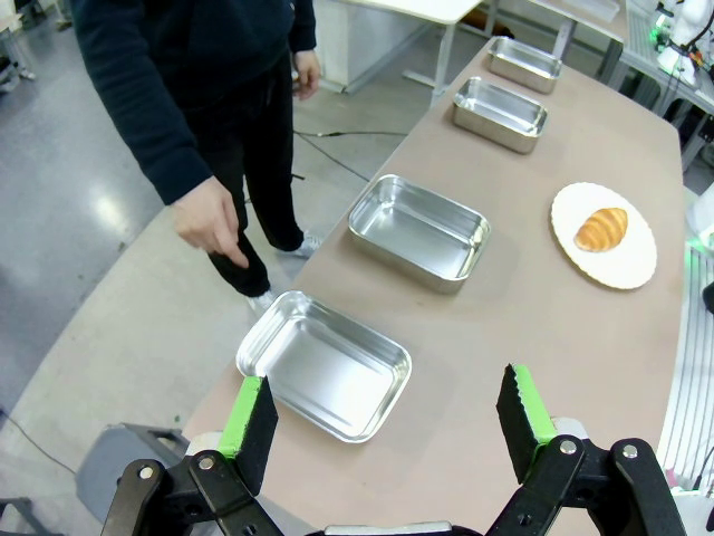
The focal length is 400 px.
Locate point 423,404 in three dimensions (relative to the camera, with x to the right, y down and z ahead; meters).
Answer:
(0.082, 0.162, 0.482)

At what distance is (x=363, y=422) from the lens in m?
0.467

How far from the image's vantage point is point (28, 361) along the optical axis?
4.472ft

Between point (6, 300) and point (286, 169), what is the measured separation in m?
1.665

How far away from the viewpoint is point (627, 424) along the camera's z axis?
1.512ft

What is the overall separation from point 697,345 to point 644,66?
1.003 metres

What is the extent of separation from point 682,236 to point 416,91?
1.927m

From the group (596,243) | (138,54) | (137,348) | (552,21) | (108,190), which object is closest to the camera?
(138,54)

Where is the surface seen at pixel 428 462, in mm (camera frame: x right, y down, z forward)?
(86, 226, 445)

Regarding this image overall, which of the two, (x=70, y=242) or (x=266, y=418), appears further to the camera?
(x=70, y=242)

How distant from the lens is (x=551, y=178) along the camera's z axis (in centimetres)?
68.9

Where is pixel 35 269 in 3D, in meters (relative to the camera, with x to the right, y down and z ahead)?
(-1.627, -0.022, 1.591)

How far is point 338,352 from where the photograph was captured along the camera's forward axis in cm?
51.3

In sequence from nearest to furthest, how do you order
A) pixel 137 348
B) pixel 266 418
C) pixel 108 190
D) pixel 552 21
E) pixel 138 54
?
pixel 266 418 → pixel 138 54 → pixel 137 348 → pixel 108 190 → pixel 552 21

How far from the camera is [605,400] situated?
1.577 feet

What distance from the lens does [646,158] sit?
744 millimetres

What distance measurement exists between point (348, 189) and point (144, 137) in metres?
1.403

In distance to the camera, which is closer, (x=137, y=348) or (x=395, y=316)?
(x=395, y=316)

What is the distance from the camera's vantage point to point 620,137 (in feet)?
2.539

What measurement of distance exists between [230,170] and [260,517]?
0.938m

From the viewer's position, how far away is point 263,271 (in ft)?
4.705

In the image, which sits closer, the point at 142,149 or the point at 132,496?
the point at 132,496

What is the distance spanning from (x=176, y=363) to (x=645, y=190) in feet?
5.172
